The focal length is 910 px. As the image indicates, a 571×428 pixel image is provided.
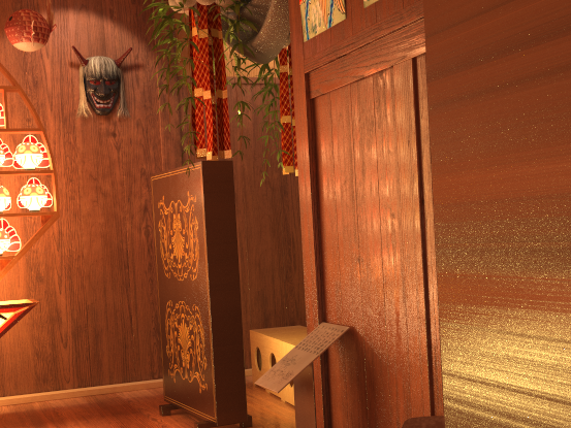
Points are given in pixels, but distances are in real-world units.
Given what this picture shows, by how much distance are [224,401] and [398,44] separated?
79.1 inches

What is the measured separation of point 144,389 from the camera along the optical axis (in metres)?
5.55

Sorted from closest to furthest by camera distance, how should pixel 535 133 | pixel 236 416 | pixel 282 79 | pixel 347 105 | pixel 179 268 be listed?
pixel 535 133, pixel 347 105, pixel 236 416, pixel 179 268, pixel 282 79

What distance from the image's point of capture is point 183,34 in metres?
5.83

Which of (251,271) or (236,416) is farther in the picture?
(251,271)

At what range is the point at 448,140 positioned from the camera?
377mm

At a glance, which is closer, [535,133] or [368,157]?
[535,133]

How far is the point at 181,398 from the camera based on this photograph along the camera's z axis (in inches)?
180

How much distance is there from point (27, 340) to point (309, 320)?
2502mm

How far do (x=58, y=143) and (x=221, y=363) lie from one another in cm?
208

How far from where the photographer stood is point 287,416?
176 inches

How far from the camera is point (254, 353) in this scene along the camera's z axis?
5.42 metres

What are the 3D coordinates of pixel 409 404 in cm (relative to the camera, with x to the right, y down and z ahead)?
(39, 60, 285)

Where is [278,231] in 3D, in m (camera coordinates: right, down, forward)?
(-0.05, 0.12, 6.01)

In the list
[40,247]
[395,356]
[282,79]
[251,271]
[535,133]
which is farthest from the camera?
[251,271]

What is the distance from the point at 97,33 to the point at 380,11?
10.4ft

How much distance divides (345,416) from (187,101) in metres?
1.63

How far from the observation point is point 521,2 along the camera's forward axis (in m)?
0.33

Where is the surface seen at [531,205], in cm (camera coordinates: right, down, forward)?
(9, 0, 32)

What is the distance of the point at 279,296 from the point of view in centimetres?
600

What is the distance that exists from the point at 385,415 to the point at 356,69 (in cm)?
116

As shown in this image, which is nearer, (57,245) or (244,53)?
(244,53)

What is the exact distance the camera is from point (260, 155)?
19.6 feet
